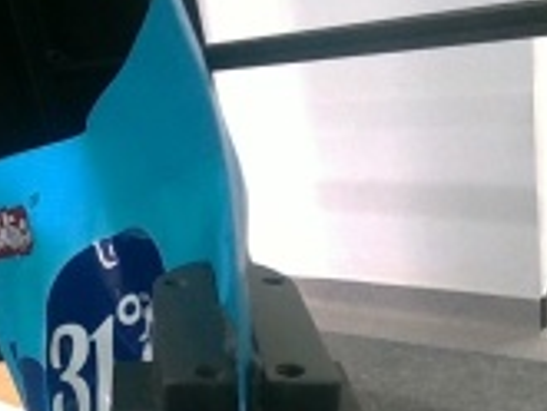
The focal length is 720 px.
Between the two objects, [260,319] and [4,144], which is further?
[4,144]

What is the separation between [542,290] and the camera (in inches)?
66.57

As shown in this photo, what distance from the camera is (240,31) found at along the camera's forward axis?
1.807 m

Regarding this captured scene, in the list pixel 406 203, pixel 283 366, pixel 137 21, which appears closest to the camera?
pixel 283 366

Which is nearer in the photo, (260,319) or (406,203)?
(260,319)

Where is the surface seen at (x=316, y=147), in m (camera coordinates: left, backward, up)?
(-0.097, -1.820, 0.137)

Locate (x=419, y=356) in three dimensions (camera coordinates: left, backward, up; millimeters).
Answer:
(-321, -1655, -341)

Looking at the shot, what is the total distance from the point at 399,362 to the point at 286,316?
1.605m

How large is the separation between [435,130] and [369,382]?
567 mm

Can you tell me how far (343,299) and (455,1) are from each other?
2.526 ft

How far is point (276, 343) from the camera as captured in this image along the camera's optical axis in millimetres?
87

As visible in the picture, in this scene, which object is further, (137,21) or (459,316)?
(459,316)

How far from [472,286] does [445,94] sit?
45.9cm

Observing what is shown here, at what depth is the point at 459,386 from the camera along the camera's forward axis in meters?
1.537

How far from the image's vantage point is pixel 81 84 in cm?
142.5

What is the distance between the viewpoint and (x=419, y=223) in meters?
1.769

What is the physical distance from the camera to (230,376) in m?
0.081

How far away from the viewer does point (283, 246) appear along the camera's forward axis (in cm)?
198.4

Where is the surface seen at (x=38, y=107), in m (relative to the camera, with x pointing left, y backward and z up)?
(0.477, -1.431, 0.199)

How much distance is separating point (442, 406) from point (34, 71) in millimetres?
1060

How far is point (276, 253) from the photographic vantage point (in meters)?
2.007

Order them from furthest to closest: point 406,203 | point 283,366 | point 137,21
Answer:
1. point 406,203
2. point 137,21
3. point 283,366

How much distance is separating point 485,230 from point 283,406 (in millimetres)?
1685
